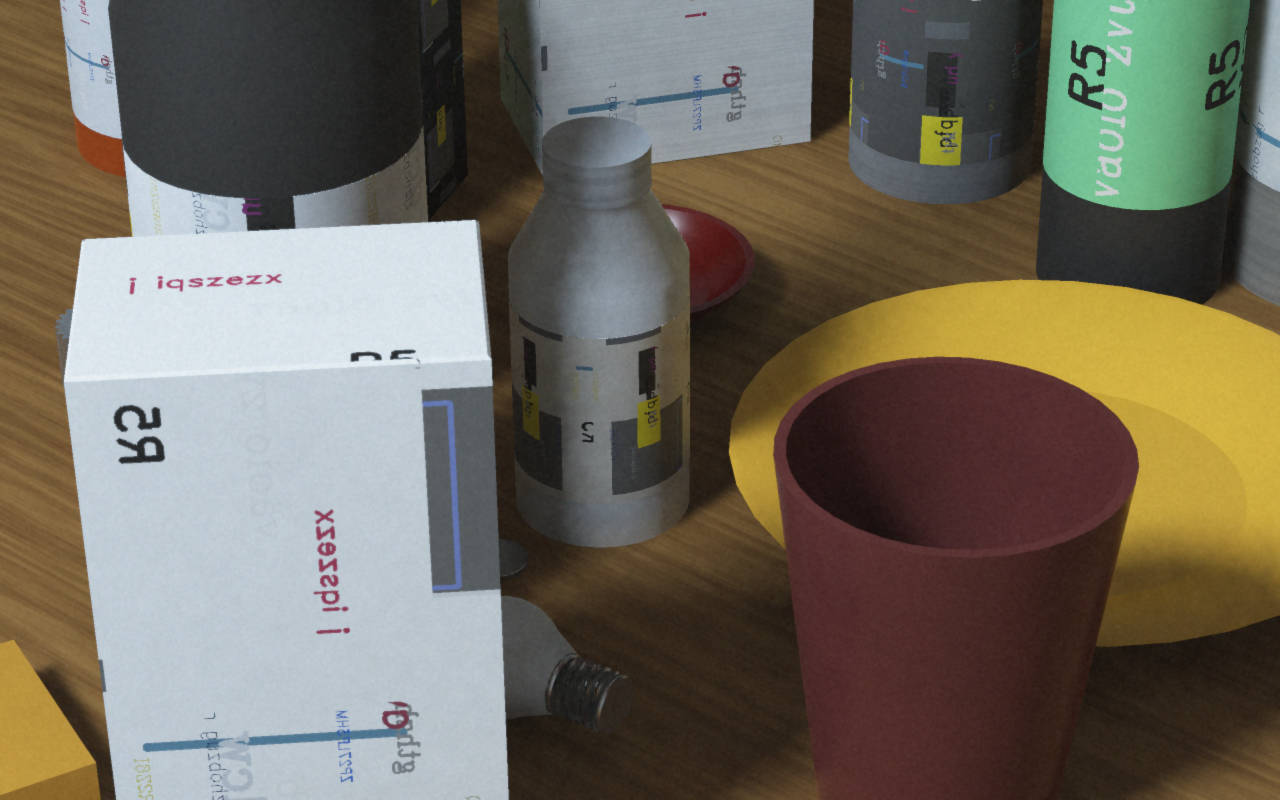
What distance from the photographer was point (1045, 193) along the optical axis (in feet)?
3.300

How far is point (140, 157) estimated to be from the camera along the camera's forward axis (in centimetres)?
77.3

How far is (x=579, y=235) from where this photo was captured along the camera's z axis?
2.798 ft

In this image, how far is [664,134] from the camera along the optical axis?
108.7cm

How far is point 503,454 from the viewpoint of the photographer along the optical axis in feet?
3.079

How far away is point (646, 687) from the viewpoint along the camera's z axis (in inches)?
33.15

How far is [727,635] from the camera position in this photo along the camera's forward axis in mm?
861

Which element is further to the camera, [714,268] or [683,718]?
[714,268]

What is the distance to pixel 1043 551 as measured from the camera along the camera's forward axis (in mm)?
713

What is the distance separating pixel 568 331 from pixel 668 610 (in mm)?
83

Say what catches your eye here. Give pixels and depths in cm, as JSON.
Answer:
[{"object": "cup", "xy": [948, 625], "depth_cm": 72.4}]

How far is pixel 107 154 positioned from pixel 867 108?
26.4cm

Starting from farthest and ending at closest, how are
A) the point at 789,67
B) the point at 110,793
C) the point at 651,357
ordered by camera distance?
the point at 789,67 > the point at 651,357 > the point at 110,793

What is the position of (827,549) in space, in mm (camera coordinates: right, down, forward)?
(44, 35, 727)

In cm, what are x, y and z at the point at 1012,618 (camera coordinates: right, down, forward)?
(8.6, 5.1, 72.4)

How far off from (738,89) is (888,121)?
5.9 centimetres

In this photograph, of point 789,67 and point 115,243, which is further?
point 789,67

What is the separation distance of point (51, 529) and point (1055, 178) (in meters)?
0.333
